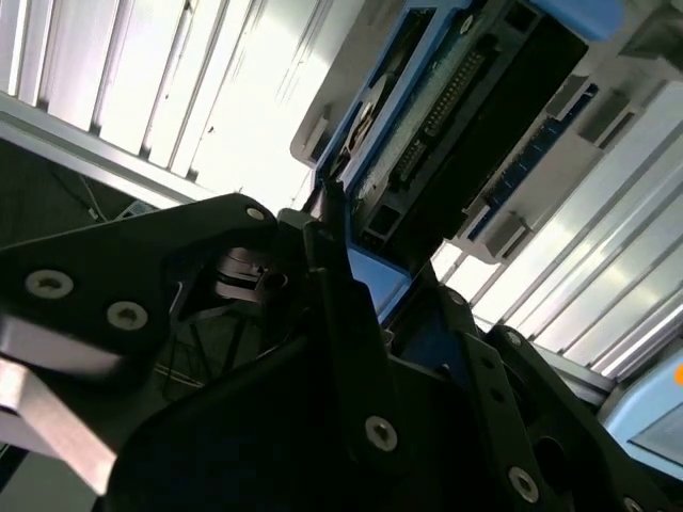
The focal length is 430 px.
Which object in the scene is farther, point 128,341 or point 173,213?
point 173,213

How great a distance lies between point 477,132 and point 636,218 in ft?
1.123

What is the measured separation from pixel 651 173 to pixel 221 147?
1.143 feet

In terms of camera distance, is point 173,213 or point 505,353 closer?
point 173,213

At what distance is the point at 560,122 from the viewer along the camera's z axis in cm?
29.7

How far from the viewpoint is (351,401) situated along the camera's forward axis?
0.215 ft

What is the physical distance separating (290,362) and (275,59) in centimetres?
27.8

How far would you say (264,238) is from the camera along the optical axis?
0.347ft

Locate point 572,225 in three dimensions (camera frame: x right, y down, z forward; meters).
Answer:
(0.202, -0.025, 0.365)

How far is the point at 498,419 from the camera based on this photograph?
7.9 cm

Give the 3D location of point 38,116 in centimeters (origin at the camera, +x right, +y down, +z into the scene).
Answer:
(-23.2, -10.6, 32.3)

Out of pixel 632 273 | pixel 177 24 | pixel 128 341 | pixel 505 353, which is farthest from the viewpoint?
pixel 632 273

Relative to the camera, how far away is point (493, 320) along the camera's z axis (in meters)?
0.417

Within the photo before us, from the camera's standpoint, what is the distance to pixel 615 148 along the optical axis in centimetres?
33.2

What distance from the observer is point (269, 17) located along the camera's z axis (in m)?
0.290

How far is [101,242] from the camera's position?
0.076 metres

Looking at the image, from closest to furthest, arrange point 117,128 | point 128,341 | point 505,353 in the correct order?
point 128,341, point 505,353, point 117,128

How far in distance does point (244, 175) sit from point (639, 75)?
303mm

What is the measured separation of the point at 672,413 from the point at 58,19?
25.42 inches

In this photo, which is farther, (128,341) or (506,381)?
(506,381)

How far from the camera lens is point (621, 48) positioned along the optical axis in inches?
11.37

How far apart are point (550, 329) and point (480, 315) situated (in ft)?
0.242

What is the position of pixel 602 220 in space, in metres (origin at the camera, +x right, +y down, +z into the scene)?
(0.227, -0.029, 0.362)
